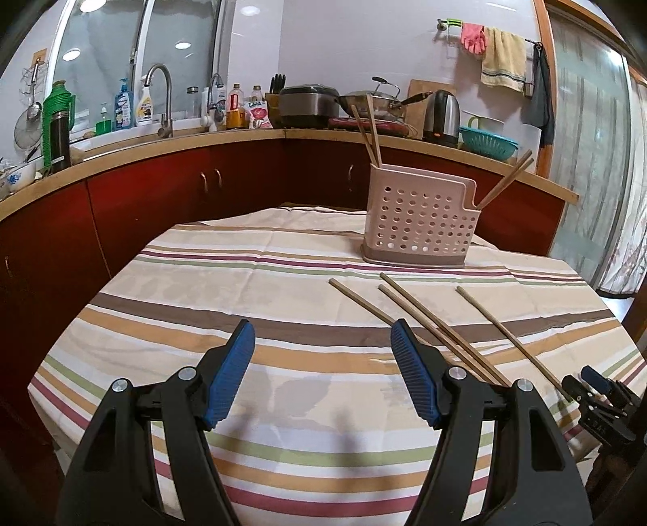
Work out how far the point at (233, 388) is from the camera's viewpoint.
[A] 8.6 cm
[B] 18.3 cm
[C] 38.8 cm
A

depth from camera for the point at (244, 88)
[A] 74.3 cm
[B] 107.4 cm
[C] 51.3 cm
B

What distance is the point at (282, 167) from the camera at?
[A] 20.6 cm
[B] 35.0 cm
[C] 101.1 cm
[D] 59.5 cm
C

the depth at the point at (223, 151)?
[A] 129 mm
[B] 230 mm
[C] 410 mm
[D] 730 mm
D

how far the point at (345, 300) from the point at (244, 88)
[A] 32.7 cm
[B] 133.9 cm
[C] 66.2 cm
B

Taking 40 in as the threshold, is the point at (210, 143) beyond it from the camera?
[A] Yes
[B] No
B

